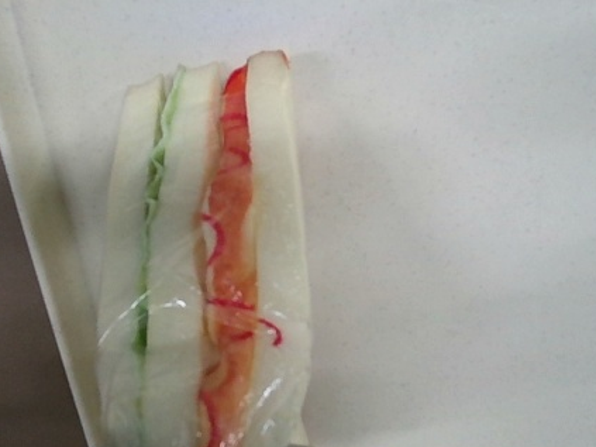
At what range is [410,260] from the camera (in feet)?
0.63

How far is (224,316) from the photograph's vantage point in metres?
0.12

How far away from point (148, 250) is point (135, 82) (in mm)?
73

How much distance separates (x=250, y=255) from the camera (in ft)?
0.41

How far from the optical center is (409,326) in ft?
0.65

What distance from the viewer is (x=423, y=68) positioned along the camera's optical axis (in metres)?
0.18

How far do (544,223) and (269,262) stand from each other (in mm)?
113

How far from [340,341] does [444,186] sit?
0.217 ft

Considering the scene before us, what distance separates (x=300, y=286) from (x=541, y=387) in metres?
0.13

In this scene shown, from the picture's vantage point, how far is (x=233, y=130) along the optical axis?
0.14 metres

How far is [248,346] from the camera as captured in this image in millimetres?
113

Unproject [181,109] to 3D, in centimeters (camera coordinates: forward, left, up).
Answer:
(15.2, 3.3, 3.2)

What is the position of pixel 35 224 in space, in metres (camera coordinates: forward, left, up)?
(0.183, 0.089, -0.001)

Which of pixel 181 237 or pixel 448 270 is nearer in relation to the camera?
pixel 181 237

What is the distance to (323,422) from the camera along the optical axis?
207 mm

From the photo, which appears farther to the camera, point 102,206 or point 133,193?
point 102,206

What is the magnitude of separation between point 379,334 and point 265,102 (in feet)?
0.31

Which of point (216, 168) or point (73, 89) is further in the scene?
point (73, 89)

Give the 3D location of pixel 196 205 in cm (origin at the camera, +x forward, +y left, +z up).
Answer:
(13.1, 2.4, 0.4)

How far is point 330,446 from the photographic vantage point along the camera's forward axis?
0.687 ft

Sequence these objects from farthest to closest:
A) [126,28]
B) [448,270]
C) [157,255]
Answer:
1. [448,270]
2. [126,28]
3. [157,255]

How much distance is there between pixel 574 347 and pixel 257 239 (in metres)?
0.14

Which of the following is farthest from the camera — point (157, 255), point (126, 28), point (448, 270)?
point (448, 270)
